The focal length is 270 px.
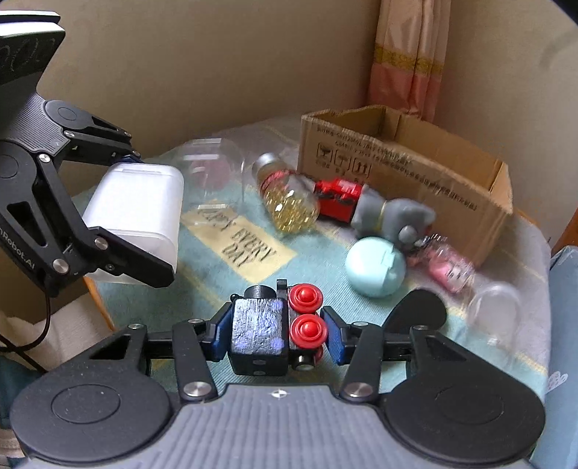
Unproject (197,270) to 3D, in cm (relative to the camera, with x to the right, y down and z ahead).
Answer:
(-7.4, 2.9, 21.2)

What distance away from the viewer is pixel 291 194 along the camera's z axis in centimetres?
24.3

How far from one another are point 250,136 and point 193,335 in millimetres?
401

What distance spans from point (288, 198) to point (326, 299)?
0.094 metres

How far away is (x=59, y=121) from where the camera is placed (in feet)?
0.383

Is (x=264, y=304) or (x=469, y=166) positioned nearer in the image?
(x=264, y=304)

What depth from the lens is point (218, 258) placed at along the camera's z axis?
22.5 cm

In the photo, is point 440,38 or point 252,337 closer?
point 252,337

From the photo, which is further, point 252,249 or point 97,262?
point 252,249

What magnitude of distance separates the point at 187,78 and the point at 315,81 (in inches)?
14.70

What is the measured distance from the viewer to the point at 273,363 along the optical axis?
0.111m

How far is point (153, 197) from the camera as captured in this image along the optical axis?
0.482 ft

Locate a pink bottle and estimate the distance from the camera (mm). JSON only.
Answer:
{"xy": [446, 267], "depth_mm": 216}

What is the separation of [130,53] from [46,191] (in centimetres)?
36.0

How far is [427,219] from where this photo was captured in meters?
0.210

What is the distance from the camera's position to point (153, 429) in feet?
0.123

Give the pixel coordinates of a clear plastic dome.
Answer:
[203, 168]

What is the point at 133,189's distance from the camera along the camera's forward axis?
0.481 ft

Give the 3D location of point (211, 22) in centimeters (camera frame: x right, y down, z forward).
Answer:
(-13.2, -38.0, 36.4)

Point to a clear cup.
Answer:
(497, 311)
